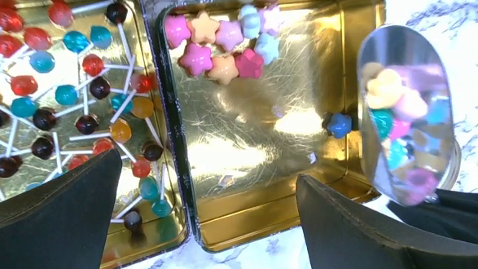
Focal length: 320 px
[request] How far ahead of the fingertips is the blue candy at pixel (41, 60), measured along the gripper's pointing direction? A rough figure will do.
[reply] About 89 millimeters along the axis.
[request] How far ahead of the fingertips is the shiny gold rectangular tin at pixel (247, 134), measured along the gripper's pointing direction? A rough figure will do.
[reply] About 99 millimeters along the axis.
[request] How far ahead of the fingertips is the scoop, measured along the gripper's pointing direction? A rough figure will do.
[reply] About 47 millimeters along the axis.
